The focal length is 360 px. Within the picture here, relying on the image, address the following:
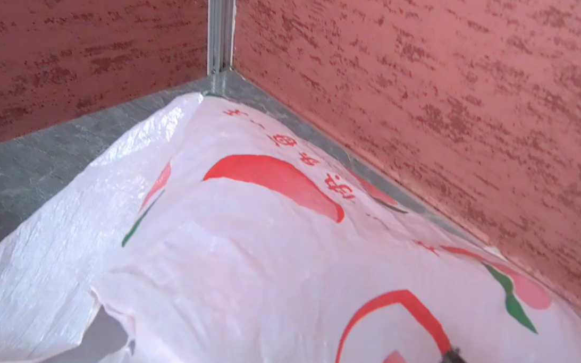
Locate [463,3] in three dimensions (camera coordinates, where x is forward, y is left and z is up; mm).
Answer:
(390, -196, 187)

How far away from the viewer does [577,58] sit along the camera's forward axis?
341 millimetres

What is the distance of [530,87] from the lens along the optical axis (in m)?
0.380

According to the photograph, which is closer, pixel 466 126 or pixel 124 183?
pixel 124 183

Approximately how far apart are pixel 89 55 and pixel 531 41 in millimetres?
578

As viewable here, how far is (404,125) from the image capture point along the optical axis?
0.507 metres

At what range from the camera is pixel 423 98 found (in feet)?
1.543

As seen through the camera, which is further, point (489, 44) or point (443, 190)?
point (443, 190)

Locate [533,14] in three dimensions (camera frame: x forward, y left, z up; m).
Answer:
(0.351, -0.249, 0.160)

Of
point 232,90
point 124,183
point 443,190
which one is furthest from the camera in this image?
point 232,90

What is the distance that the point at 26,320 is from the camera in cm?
21.9

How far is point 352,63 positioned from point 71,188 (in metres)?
0.403

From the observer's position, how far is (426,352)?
11.7 centimetres

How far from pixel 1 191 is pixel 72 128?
0.120 m

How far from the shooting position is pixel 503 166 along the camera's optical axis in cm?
43.6

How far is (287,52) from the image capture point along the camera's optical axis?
1.985ft

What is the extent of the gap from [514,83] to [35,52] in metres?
0.599
